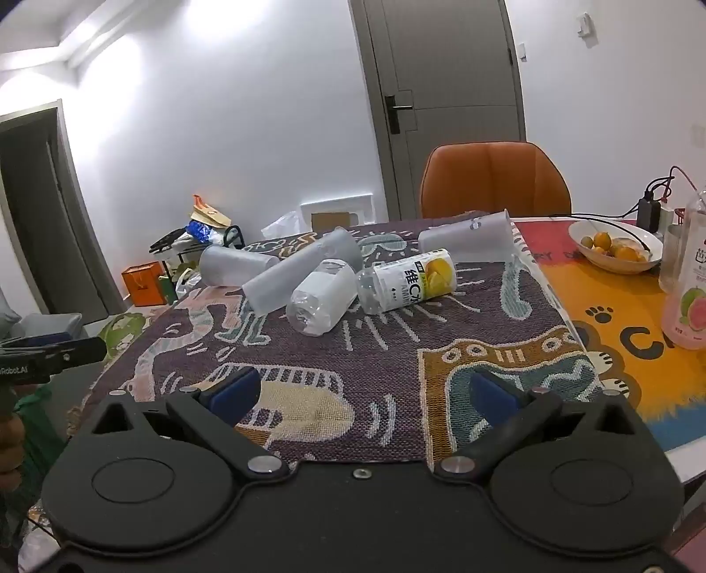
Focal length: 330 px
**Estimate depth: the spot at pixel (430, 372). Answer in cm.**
33

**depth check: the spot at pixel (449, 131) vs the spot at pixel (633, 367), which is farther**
spot at pixel (449, 131)

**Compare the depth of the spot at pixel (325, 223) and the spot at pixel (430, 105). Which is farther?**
spot at pixel (325, 223)

